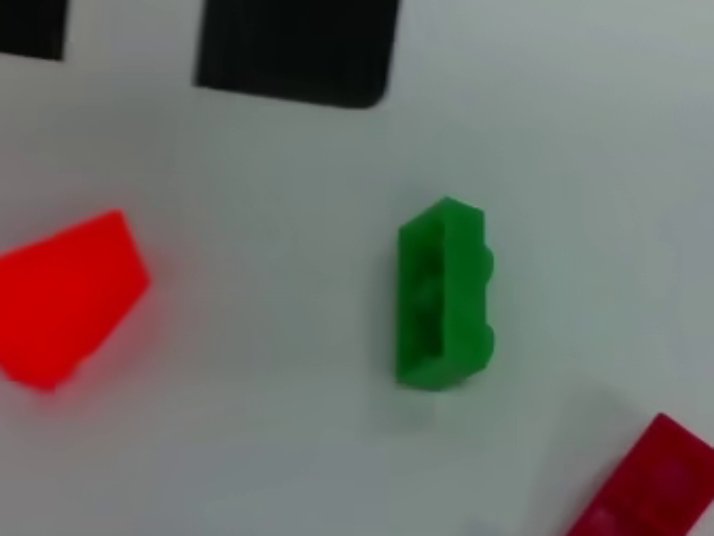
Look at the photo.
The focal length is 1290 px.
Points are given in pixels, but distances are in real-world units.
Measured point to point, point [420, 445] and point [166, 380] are 48 millimeters apart.
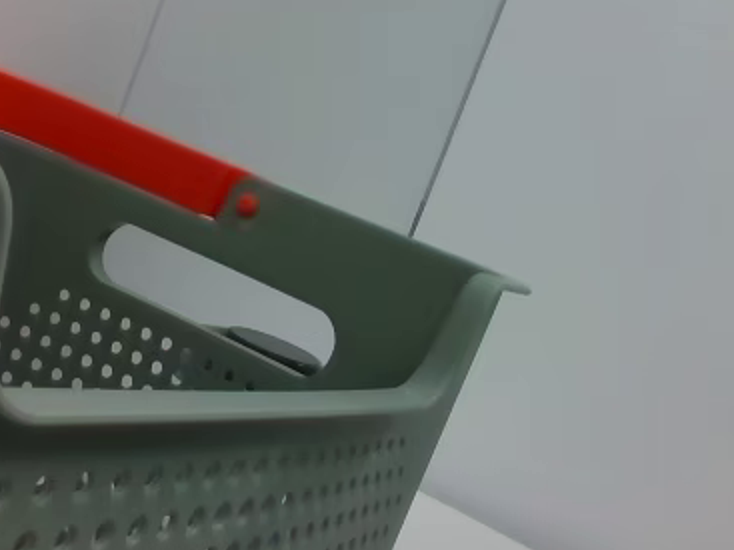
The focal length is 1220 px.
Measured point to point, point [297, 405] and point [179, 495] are 33 millimeters apart.
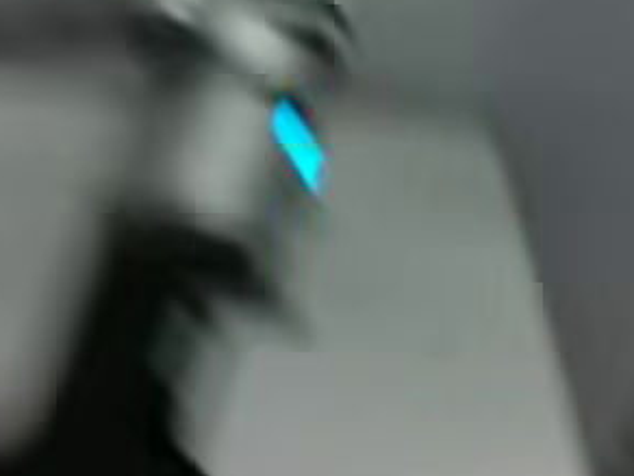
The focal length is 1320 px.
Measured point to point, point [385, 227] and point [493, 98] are 123 millimeters apart.
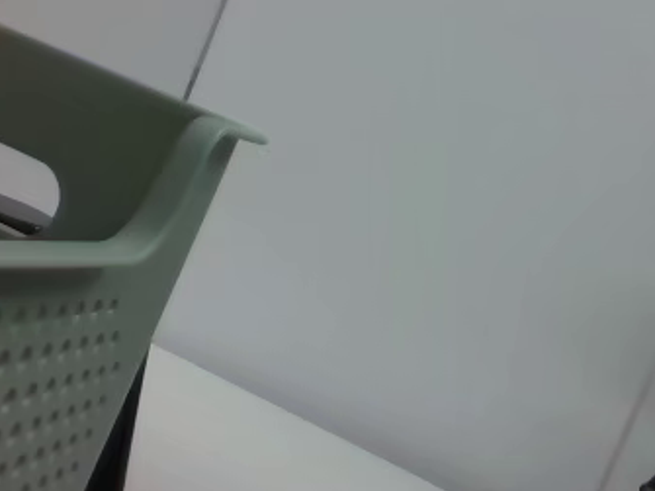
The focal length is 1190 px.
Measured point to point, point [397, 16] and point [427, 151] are 97 millimeters apart.
